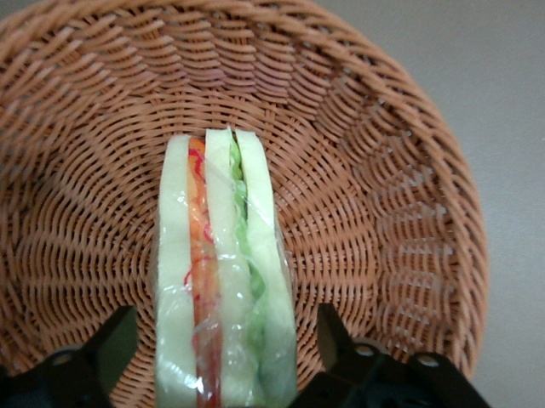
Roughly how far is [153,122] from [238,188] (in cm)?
7.7

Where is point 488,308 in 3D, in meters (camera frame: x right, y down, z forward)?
(0.144, 0.067, 0.221)

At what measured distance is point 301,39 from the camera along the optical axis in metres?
0.155

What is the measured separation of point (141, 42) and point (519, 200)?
0.247m

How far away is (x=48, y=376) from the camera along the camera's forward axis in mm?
99

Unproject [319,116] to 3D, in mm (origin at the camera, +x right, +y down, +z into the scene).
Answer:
(25, -52, 186)

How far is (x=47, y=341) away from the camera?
20.4 centimetres

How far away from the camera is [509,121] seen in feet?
0.696

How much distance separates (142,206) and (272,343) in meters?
0.121

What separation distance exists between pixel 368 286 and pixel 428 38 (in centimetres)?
16.0

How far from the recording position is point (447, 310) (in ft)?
0.545

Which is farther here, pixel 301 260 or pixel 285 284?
pixel 301 260

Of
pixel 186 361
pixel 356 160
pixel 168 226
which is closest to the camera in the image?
pixel 186 361

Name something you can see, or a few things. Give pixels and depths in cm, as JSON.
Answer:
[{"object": "basket", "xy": [383, 212], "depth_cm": 19.1}, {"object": "sandwich", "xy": [223, 289], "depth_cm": 12.7}]

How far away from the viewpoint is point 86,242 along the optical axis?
0.651 feet

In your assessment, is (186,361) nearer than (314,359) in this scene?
Yes

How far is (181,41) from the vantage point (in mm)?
169

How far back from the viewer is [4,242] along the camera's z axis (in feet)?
0.630
